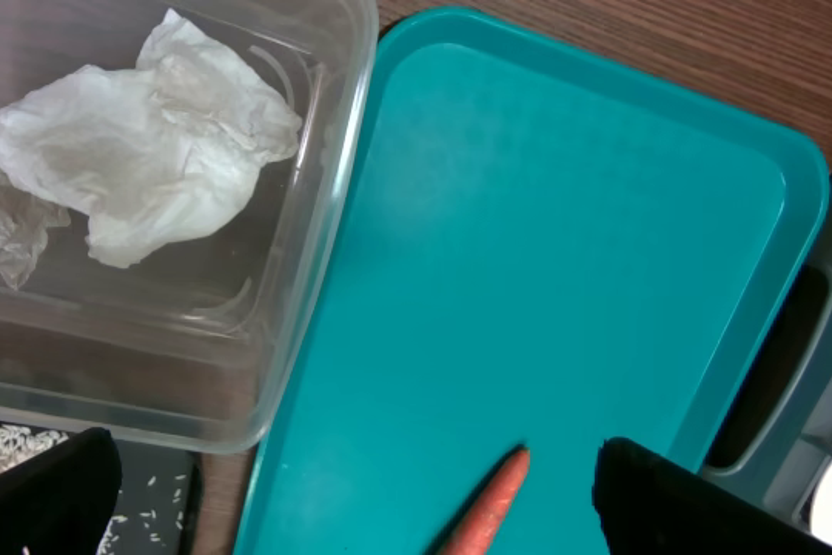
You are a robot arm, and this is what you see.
Query: To center the carrot at (489, 509) on the gripper's axis, what sideways and vertical motion is required?
Result: right by 8.5 cm, then down by 20.8 cm
Query: remaining end effector advance to the carrot at (489, 509)?
Result: 15.7 cm
